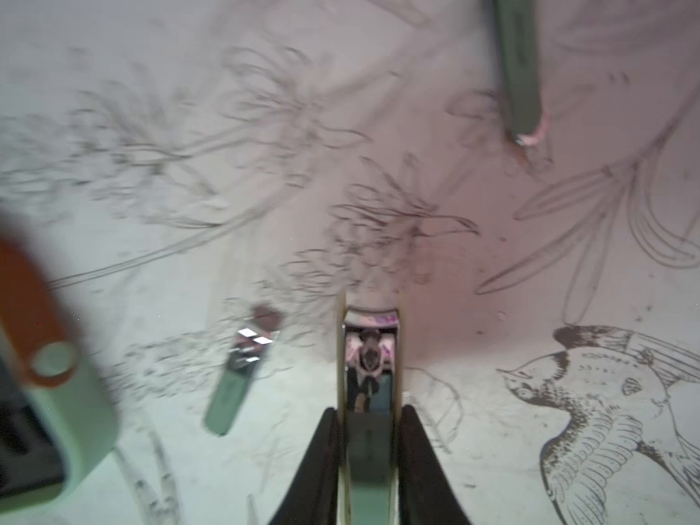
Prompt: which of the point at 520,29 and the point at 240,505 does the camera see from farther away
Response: point at 240,505

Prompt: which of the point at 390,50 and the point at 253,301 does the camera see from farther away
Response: point at 253,301

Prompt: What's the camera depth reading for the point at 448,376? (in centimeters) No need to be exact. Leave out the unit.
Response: 12

